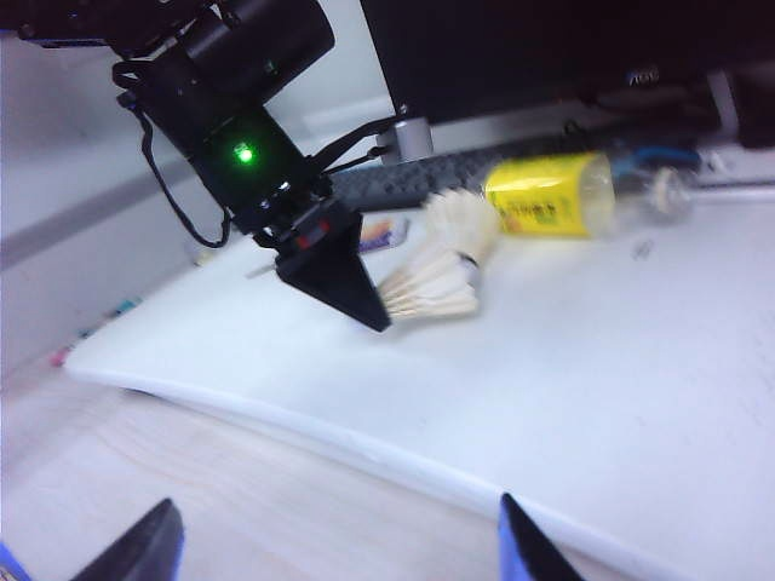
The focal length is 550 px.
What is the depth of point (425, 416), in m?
0.310
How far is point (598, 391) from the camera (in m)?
0.282
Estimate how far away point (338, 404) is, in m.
0.349
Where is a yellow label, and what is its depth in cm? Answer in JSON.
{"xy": [534, 193], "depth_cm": 43.0}
